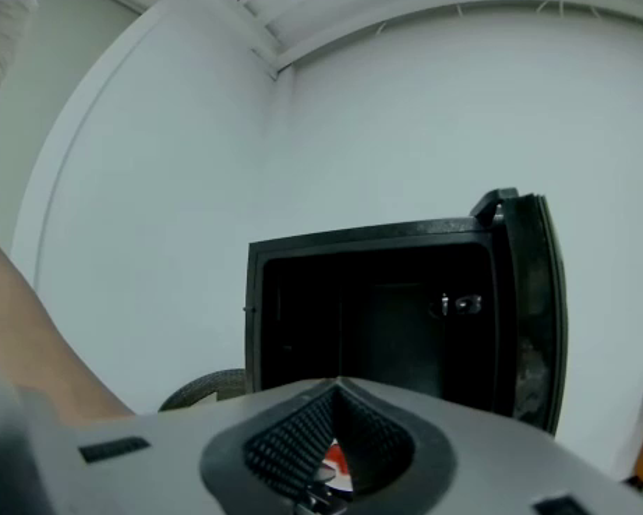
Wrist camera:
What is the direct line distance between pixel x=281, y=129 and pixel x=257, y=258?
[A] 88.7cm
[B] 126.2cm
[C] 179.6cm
B
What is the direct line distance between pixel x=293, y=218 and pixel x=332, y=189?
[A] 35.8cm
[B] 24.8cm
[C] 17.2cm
B
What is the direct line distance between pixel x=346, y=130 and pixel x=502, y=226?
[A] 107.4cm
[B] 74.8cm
A
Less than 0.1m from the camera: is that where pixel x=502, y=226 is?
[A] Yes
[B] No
B
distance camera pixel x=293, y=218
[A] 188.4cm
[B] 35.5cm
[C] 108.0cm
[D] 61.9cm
C
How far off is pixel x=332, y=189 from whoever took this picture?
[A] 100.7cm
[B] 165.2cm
A
